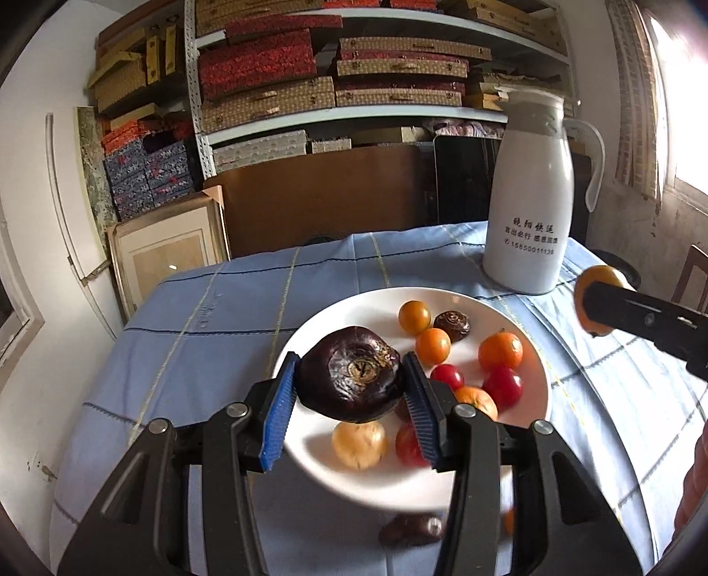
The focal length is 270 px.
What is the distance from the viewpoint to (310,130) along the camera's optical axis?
0.99 meters

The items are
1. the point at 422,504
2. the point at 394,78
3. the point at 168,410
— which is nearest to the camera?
the point at 422,504

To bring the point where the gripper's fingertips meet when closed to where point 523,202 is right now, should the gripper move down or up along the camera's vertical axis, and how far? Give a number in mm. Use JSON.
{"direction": "up", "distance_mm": 154}

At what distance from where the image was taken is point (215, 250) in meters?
1.00

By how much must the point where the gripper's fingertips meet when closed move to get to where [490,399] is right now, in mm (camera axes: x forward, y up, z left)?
(49, -49, -109)

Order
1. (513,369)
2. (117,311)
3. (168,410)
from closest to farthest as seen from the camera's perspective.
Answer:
(513,369) < (168,410) < (117,311)

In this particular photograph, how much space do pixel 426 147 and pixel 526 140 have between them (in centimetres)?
82.0

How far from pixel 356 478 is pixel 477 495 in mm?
149

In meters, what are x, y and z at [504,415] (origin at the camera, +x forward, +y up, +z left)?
(0.197, -0.111, -0.138)

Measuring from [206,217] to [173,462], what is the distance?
109.6cm

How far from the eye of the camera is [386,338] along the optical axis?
0.997 feet

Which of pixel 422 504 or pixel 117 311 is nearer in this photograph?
pixel 422 504

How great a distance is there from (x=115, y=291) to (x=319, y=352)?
1476mm

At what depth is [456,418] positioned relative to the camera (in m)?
0.07

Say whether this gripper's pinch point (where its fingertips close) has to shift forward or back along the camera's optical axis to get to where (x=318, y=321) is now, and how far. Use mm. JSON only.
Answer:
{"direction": "forward", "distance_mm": 170}

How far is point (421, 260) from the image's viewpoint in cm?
45.6

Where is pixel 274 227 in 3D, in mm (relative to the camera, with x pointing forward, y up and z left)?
(1058, 258, 306)

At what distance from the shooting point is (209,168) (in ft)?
3.10

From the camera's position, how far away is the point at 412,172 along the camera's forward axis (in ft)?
3.36

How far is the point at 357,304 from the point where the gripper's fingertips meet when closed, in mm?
197

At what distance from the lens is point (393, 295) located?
33.4cm

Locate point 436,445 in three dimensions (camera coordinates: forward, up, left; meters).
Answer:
(0.068, -0.045, -0.026)

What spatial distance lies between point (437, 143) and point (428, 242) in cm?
65.4

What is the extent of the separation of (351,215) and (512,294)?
32.40 inches

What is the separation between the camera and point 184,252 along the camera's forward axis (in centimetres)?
98.4

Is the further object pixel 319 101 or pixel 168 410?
pixel 319 101

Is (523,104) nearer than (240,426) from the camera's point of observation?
No
